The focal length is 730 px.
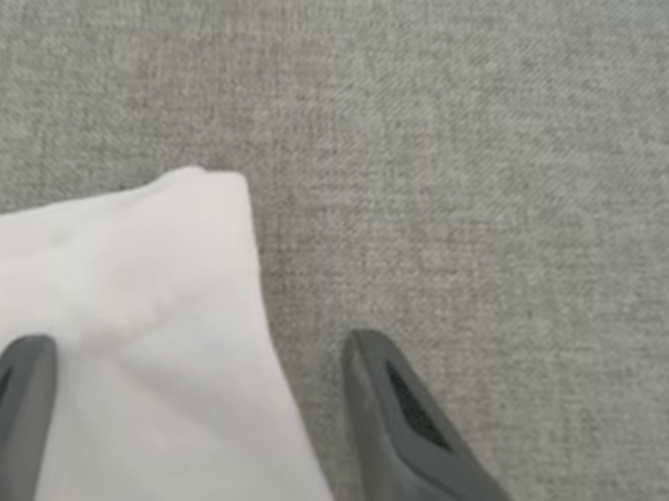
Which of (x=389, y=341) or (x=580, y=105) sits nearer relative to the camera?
(x=389, y=341)

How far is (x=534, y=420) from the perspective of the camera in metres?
0.103

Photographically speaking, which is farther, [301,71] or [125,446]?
[301,71]

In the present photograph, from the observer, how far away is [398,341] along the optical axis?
10.3cm

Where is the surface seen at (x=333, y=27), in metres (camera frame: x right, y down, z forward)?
(-0.001, -0.035, 0.122)

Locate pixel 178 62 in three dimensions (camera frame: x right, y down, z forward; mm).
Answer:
(-24, -29, 115)

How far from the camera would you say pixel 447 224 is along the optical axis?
0.365 feet

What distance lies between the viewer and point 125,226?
0.104 m

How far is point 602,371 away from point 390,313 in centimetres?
3.1

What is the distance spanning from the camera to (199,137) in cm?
11.0

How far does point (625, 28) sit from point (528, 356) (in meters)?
0.060

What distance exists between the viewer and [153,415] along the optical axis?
0.097 m

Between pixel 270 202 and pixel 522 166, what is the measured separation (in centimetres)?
3.9

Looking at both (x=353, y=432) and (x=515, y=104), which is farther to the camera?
(x=515, y=104)

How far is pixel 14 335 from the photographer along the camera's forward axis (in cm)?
9.7

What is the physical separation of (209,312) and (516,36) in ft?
0.221

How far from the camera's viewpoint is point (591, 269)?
0.113 metres

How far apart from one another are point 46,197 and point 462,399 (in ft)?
0.215

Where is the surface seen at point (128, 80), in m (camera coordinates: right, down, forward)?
(-0.032, -0.026, 0.112)

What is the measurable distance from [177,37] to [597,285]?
74mm

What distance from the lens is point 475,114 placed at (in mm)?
119
